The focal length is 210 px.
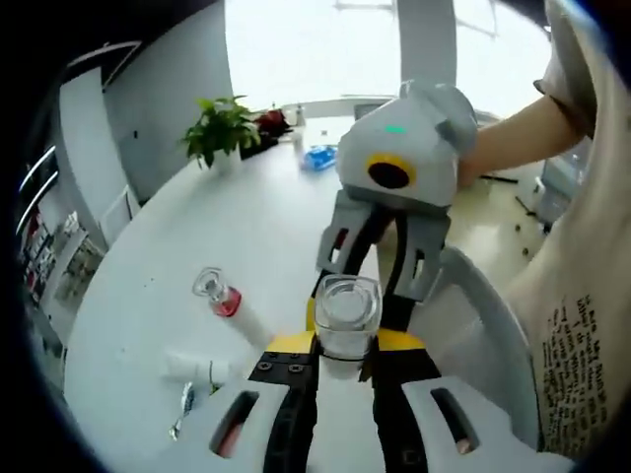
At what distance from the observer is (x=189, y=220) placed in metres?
0.579

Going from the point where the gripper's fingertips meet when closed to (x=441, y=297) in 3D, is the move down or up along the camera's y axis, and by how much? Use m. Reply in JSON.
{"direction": "down", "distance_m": 0.021}

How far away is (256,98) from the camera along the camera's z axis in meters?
1.667

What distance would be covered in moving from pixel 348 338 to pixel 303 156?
88.6cm

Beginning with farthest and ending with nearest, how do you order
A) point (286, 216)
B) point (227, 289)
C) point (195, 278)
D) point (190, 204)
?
point (190, 204) > point (286, 216) > point (195, 278) > point (227, 289)

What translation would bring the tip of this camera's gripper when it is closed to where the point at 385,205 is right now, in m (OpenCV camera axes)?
(0.037, -0.076, 0.016)

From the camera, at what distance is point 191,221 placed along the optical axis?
1.885 feet

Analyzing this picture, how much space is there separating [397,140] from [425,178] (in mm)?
25

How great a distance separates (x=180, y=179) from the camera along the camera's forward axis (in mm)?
897

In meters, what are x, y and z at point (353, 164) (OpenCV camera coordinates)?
(0.009, -0.043, 0.108)

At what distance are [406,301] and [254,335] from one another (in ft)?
0.748

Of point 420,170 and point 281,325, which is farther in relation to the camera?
point 281,325

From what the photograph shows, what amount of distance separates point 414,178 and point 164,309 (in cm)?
53.0

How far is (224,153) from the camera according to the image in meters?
0.705

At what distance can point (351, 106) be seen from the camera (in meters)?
1.754

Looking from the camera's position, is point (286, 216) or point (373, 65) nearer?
point (286, 216)

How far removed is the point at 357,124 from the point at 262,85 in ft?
7.456

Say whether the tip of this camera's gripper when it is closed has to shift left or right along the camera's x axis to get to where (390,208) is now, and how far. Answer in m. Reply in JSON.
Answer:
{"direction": "right", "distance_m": 0.041}

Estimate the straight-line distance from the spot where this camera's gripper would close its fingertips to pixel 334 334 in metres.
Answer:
0.038

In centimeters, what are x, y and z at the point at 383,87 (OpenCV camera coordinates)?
(46.2, -155.4, 162.8)

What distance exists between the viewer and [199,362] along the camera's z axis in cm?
24.3

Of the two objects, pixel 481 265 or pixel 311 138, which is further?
pixel 481 265

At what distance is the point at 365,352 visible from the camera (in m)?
0.095

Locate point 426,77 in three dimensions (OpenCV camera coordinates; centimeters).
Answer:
(89.3, -164.8, 144.7)

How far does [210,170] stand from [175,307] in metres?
0.813

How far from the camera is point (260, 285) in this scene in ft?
1.257

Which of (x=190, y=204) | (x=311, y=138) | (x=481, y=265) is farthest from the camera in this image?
(x=481, y=265)
